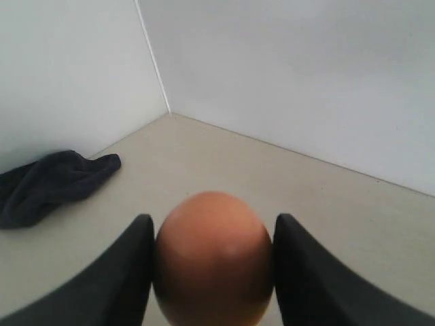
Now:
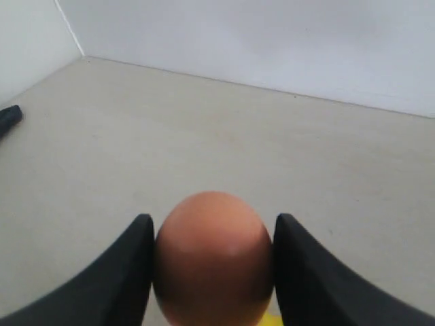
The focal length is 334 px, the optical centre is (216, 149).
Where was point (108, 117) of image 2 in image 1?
[197, 176]
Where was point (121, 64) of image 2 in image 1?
[204, 124]
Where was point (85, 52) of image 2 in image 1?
[171, 108]
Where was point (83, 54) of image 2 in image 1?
[170, 110]
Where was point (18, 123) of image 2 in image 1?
[117, 171]
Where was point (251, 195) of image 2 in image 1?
hidden
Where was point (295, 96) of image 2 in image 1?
[376, 180]
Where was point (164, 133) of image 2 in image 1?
[251, 199]
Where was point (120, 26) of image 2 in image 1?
[212, 95]
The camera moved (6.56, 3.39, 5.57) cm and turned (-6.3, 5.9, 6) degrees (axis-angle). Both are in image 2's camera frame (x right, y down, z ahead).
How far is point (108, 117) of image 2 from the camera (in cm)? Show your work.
Same point in image 1: (197, 176)
Lens distortion: small
Without the rotation = (197, 176) rotated by (6.3, -5.9, -6) degrees = (163, 143)
Disparity in x = 163 − 108 = 55 px
Pixels from centre = 163 − 216 = -53 px
Depth = (focal length × move right − pixels from centre × move ahead) / disparity = (334 × 6.56 − (-53) × 5.57) / 55 = (2191.04 − (-295.21)) / 55 = 2486.25 / 55 = 45.2 cm
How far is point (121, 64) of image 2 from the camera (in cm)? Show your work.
Same point in image 1: (204, 124)
Lens distortion: small
Without the rotation = (204, 124) rotated by (6.3, -5.9, -6) degrees = (164, 89)
Disparity in x = 164 − 121 = 43 px
Pixels from centre = 164 − 216 = -52 px
Depth = (focal length × move right − pixels from centre × move ahead) / disparity = (334 × 6.56 − (-52) × 5.57) / 43 = (2191.04 − (-289.64)) / 43 = 2480.68 / 43 = 57.7 cm
